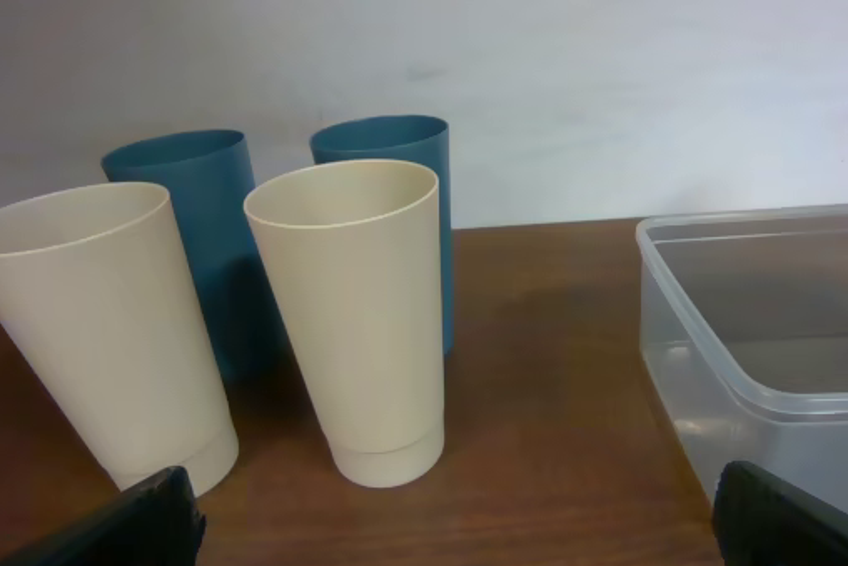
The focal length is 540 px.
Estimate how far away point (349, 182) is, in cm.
29.3
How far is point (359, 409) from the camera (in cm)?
27.5
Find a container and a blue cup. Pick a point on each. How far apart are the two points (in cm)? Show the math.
Container: pixel (725, 314), depth ≈ 38.8 cm
Blue cup: pixel (196, 161), depth ≈ 32.4 cm
Offset in the image plane ≈ 36.1 cm
Depth offset = 38.8 - 32.4 = 6.4 cm
Straight-line distance = sqrt(offset in the image plane^2 + depth offset^2) = sqrt(36.1^2 + 6.4^2) = 36.7 cm
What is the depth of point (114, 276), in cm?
23.3
